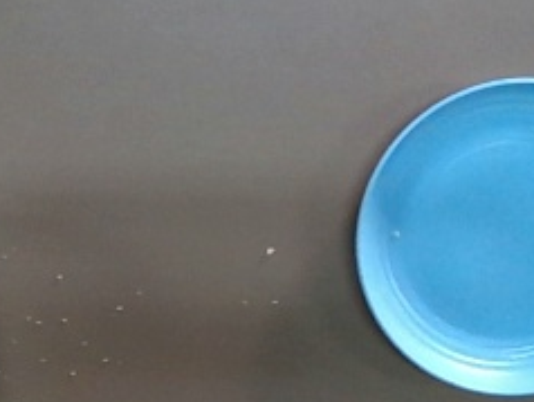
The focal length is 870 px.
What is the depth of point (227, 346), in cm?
56.4
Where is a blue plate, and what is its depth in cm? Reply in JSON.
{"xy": [519, 225], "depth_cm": 54.5}
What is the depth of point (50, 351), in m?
0.564
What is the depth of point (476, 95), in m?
0.521
